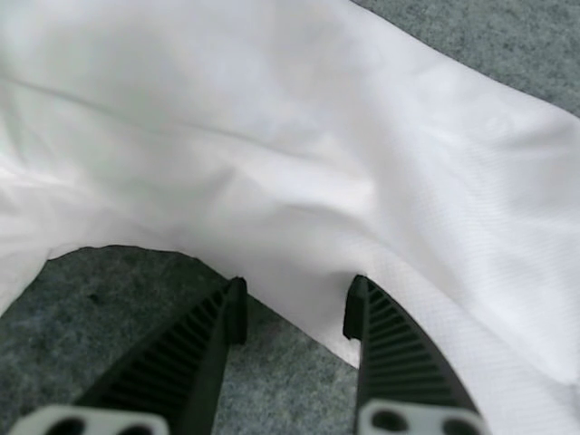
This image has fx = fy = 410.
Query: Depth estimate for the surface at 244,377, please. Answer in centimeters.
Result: Around 14 centimeters.
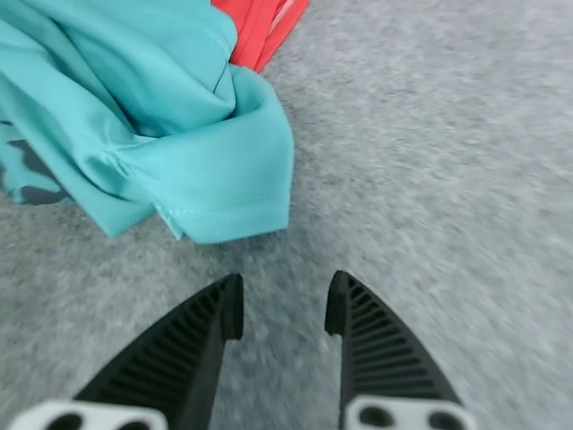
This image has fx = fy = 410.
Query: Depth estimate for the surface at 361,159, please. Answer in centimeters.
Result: Around 23 centimeters.
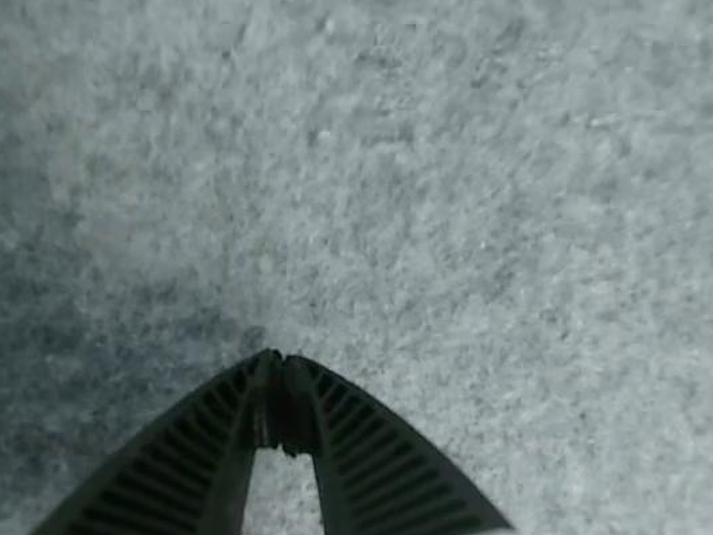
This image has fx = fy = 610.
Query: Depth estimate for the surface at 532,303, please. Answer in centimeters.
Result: Around 14 centimeters.
